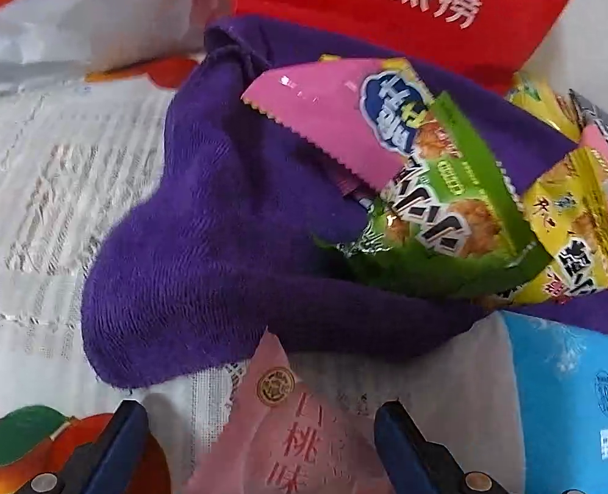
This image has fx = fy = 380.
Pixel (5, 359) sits 9.9 centimetres from the camera.
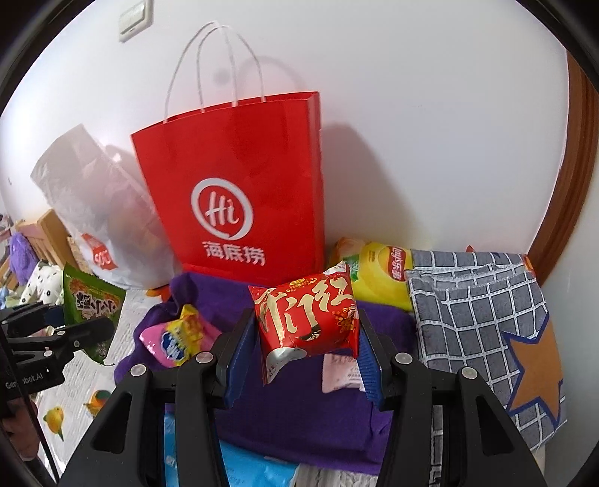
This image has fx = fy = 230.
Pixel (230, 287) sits 32.9 centimetres from the camera.
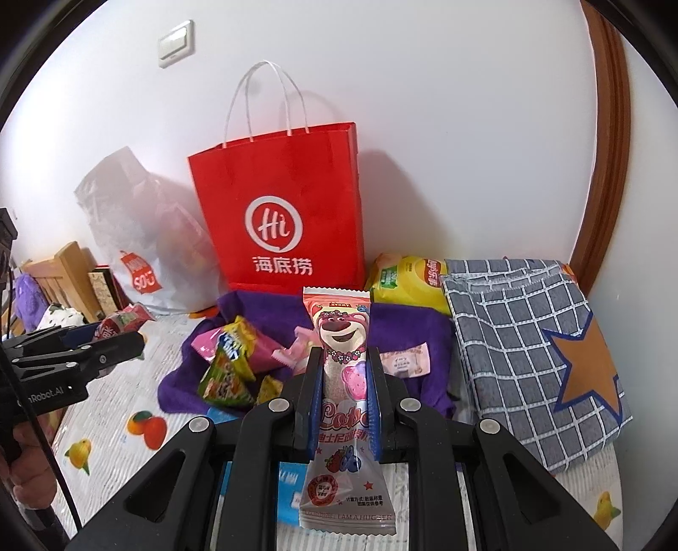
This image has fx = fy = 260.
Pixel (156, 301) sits 40.1 centimetres from the camera.
